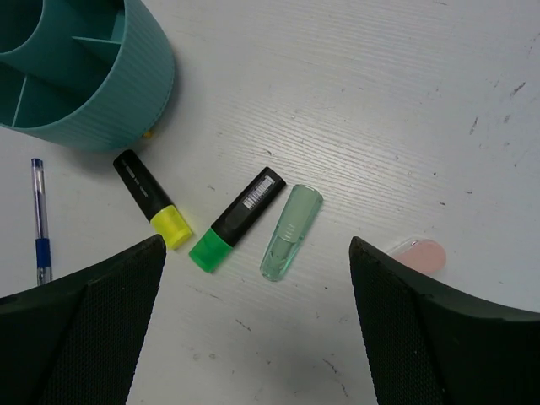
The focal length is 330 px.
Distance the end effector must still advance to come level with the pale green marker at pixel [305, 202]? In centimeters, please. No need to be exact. Close to 10 cm.
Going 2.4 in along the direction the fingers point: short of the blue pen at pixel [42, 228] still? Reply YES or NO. YES
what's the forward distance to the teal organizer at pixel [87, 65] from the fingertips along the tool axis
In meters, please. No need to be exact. Around 0.17 m forward.
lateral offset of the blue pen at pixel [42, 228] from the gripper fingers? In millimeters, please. About 229 mm left, I think.
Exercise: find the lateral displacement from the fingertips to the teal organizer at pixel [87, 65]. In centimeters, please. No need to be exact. Estimate: 14 cm left.
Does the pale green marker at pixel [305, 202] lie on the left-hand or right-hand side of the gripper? That's right.
